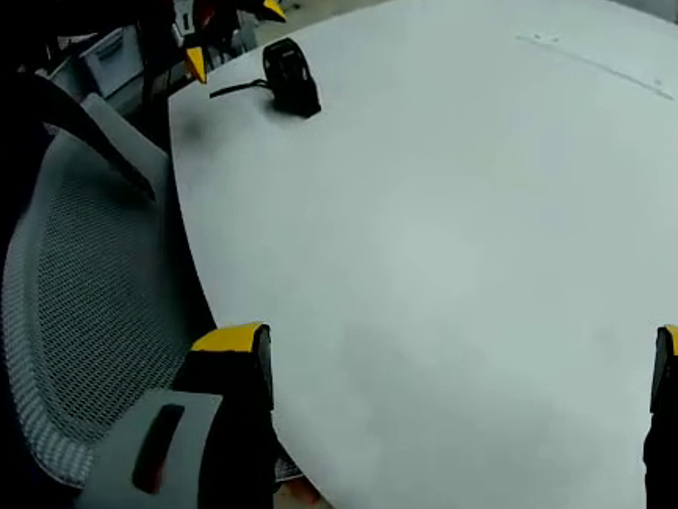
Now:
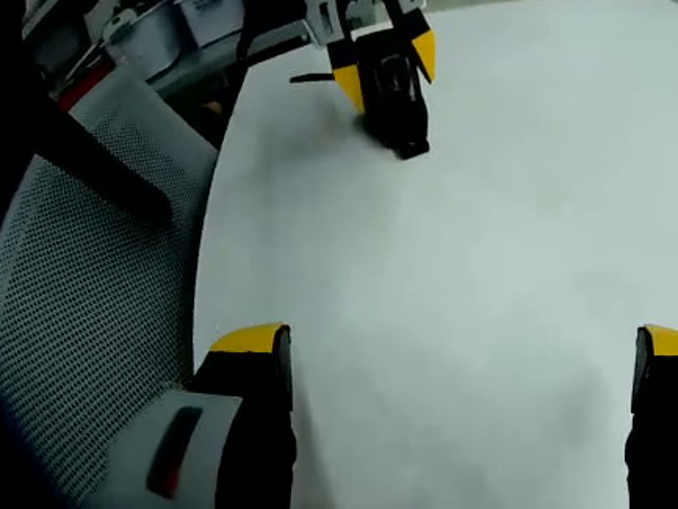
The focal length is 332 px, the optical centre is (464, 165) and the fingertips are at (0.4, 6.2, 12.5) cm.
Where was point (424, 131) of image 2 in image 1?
[317, 99]
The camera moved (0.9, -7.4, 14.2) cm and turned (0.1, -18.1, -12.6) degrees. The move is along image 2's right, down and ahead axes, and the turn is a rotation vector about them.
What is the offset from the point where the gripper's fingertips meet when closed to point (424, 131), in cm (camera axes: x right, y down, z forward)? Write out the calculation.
In image 1: (317, 99)
Lens distortion: too large to triangulate
Depth ~ 27.0 cm
Right of the camera = (x - centre x) * depth / focal length = (424 - 464) * 27.0 / 332 = -3.3 cm
Down from the camera = (y - centre y) * depth / focal length = (131 - 165) * 27.0 / 332 = -2.8 cm
From the fingertips = (right, down, depth) - fingertips = (-3.3, -2.8, 27.0) - (0.4, 6.2, 12.5) = (-3.7, -9.0, 14.5) cm
If I closed now, would that point be between the fingertips? no
